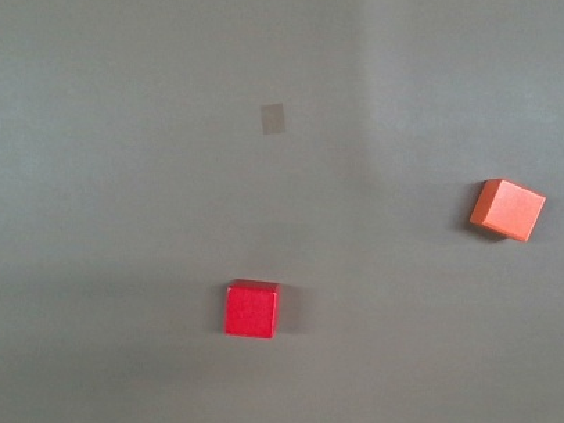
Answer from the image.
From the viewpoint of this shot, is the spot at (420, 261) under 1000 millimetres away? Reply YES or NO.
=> YES
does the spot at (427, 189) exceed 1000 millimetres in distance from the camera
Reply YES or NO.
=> NO
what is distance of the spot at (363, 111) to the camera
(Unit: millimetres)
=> Approximately 564 millimetres.
